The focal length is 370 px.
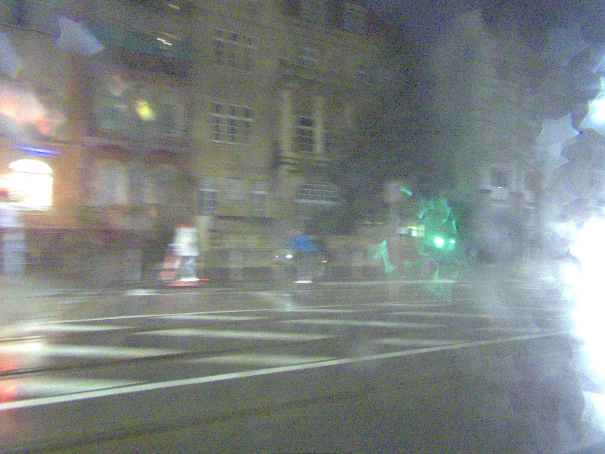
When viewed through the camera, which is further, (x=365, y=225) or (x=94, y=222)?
(x=365, y=225)

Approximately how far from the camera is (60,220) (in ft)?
58.2

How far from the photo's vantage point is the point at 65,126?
58.6 feet

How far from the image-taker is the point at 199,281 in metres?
11.1

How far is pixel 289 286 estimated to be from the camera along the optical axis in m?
11.6

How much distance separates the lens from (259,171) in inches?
850

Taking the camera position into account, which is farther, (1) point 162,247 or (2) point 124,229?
(2) point 124,229

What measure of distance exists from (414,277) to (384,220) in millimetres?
8047

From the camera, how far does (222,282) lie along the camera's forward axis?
11.5 metres

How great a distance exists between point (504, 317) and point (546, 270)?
15.3m

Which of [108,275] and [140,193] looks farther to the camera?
[140,193]

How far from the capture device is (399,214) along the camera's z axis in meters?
20.5

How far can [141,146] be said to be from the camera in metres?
17.4

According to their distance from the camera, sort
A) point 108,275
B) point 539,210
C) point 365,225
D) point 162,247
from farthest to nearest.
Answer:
point 365,225, point 539,210, point 162,247, point 108,275

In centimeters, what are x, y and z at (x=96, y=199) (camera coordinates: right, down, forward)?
(-1005, -128, 1854)

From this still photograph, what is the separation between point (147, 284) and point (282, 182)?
10.6m

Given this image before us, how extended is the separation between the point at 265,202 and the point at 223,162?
3222 mm

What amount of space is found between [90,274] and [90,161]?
8.55 m

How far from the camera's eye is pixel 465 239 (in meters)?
19.1

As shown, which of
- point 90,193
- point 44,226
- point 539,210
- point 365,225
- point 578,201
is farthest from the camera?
point 578,201

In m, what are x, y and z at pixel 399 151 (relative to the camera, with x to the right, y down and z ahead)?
(4.47, -3.35, 17.09)

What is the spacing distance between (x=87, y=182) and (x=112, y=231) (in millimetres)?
3284

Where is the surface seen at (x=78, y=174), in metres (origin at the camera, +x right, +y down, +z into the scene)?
(-10.62, -2.39, 18.00)
